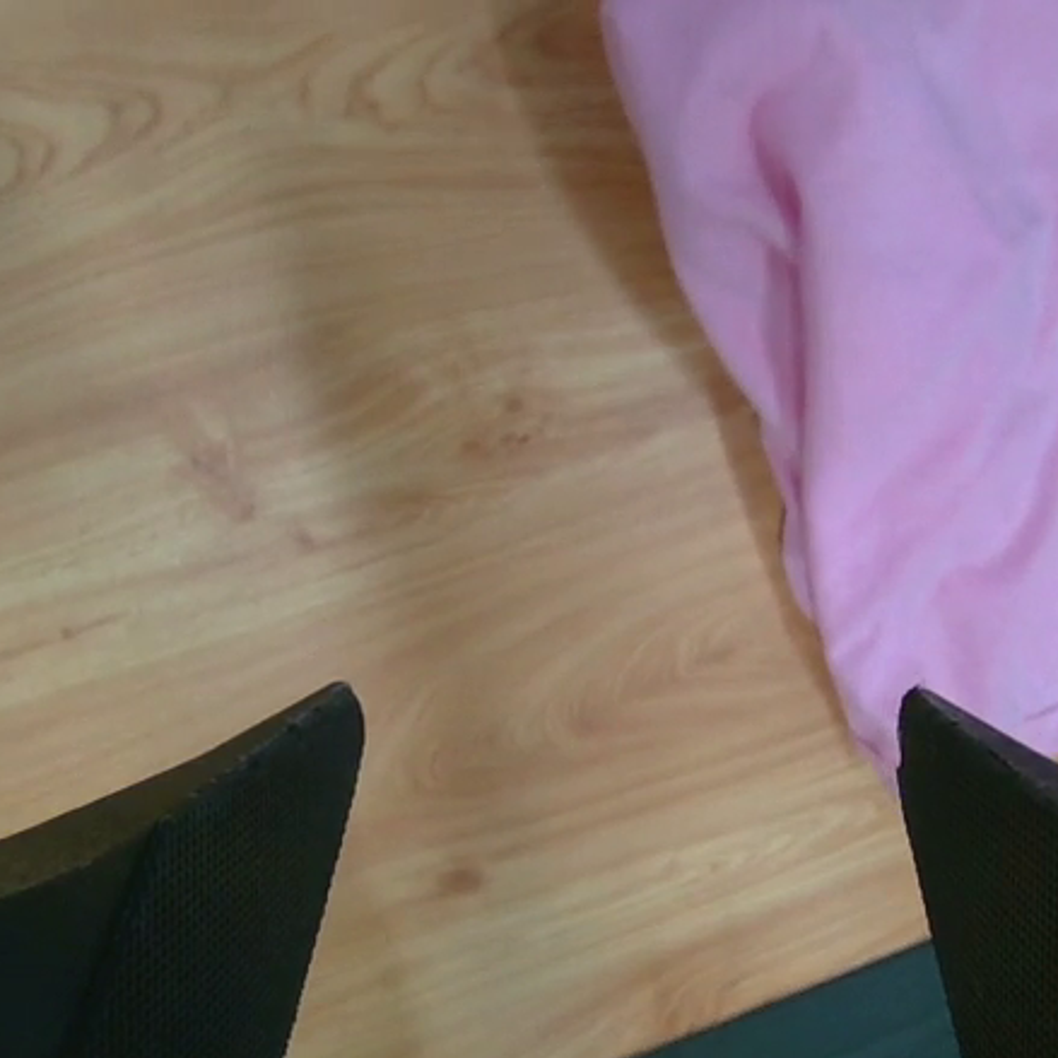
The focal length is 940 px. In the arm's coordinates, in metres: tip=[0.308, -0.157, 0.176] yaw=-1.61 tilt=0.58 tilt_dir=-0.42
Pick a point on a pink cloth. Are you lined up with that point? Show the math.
Pink cloth: at (957, 218)
Where the gripper would land: (504, 486)
Error right in the image ≈ 0.116 m
Error up in the image ≈ 0.081 m
Image right, in the arm's axes = (cos(yaw), sin(yaw)) = (cos(-1.61), sin(-1.61)) = (-0.039, -0.999)
Image up, in the arm's axes = (-sin(yaw), cos(yaw)) = (0.999, -0.039)
Move = error right * image right + error up * image up = 0.116 * (-0.039, -0.999) + 0.081 * (0.999, -0.039) = (0.076, -0.119) m
Target = tip + move = (0.308, -0.157) + (0.076, -0.119) = (0.384, -0.276) m
Distance to move = sqrt(0.076^2 + (-0.119)^2) = 0.141 m
Lined up (within 0.02 m)? 0.141 >= 0.02, so no
